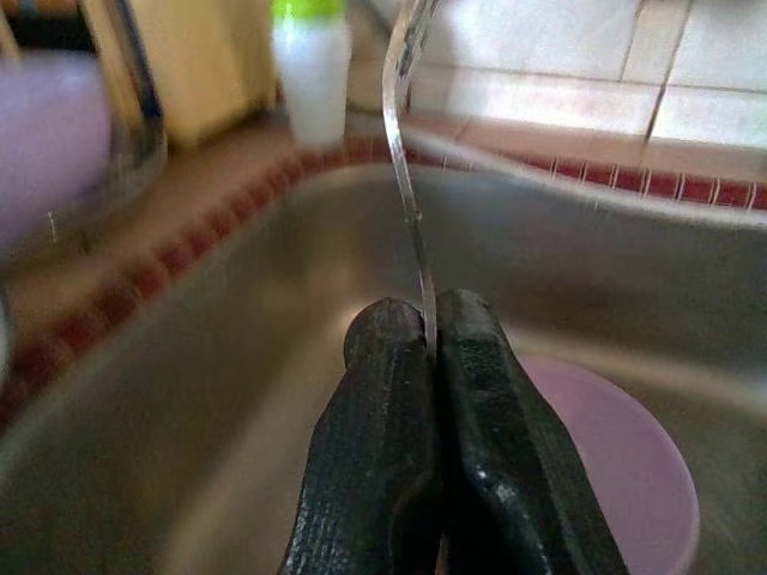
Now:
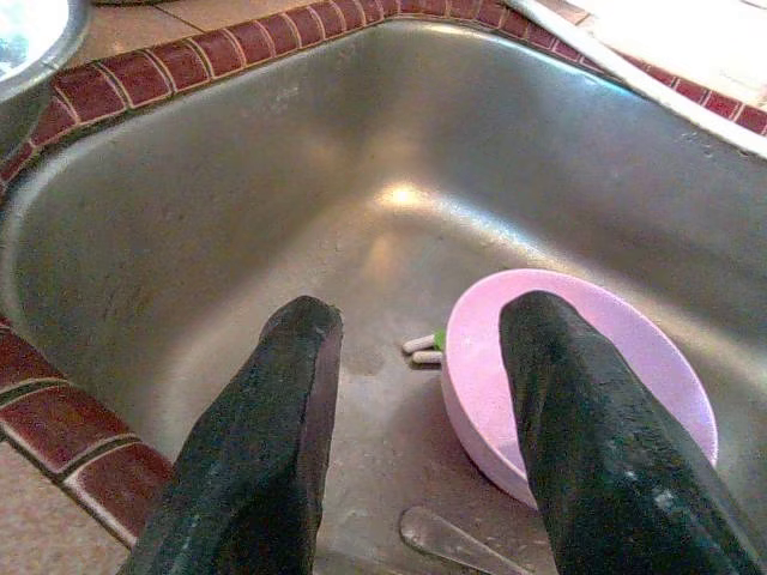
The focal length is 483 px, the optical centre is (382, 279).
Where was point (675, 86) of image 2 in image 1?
[558, 166]
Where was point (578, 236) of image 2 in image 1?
[527, 310]
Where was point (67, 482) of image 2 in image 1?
out of view
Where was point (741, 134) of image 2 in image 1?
[625, 195]
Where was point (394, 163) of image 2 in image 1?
[342, 293]
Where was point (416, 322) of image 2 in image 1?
hidden
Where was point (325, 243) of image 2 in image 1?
[297, 387]
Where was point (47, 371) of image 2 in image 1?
on the gripper
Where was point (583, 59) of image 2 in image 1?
[472, 165]
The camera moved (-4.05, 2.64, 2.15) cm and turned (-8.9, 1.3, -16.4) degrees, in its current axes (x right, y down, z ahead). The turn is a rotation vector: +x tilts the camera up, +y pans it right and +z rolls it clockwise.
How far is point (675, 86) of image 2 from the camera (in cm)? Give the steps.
Match in image 1: (558, 166)
Lens distortion: small
With the camera's turn undone = (558, 166) rotated by (8.9, -1.3, 16.4) degrees = (589, 142)
Disparity in x = 589 - 675 = -86 px
Pixels from centre = 589 - 382 = 207 px
Depth = (focal length * move right - pixels from centre * move ahead) / disparity = (483 * (-4.05) - 207 * 2.15) / (-86) = (-1956.15 - 445.05) / (-86) = -2401.2 / (-86) = 27.9 cm
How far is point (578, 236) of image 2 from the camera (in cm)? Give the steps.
Match in image 1: (527, 310)
Lens distortion: small
With the camera's turn undone = (527, 310) rotated by (8.9, -1.3, 16.4) degrees = (511, 274)
Disparity in x = 511 - 578 = -67 px
Pixels from centre = 511 - 382 = 129 px
Depth = (focal length * move right - pixels from centre * move ahead) / disparity = (483 * (-4.05) - 129 * 2.15) / (-67) = (-1956.15 - 277.35) / (-67) = -2233.5 / (-67) = 33.3 cm
